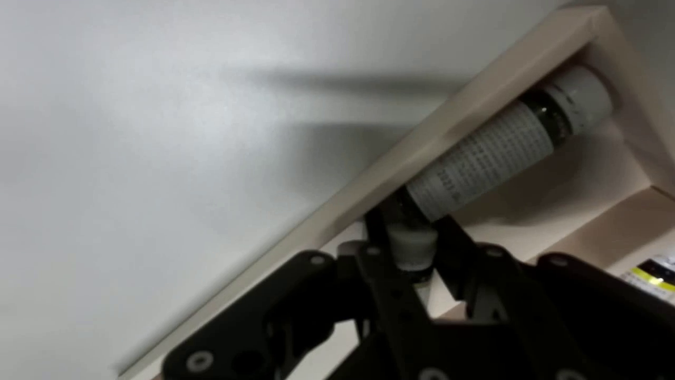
How far away from the viewer does the tray located at (458, 111) sit (centimeters)?
around 13.7 cm
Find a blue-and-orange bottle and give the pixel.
This photo doesn't show any blue-and-orange bottle.
Please tell me the depth of the surface at (457, 122) as seen from the camera. (in centimeters)
around 13.2 cm
How far is the surface at (326, 160) from me, looking through this camera (centimeters)?
around 16.3 cm
Locate a white-capped bottle and estimate the distance from the camera (centimeters).
(414, 246), 14.4 cm
